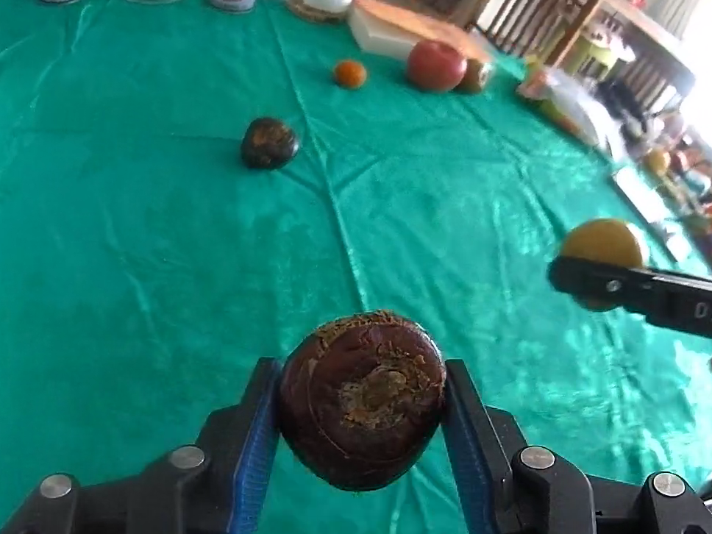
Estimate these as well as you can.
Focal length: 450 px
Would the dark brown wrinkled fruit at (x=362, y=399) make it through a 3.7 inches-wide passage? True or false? true
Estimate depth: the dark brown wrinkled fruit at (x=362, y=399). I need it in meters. Close to 0.100 meters.
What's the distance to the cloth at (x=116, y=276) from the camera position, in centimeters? I'd say 23.1 centimeters.
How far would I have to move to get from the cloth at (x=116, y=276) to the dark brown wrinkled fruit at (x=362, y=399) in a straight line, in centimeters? That's roughly 19.1 centimeters.
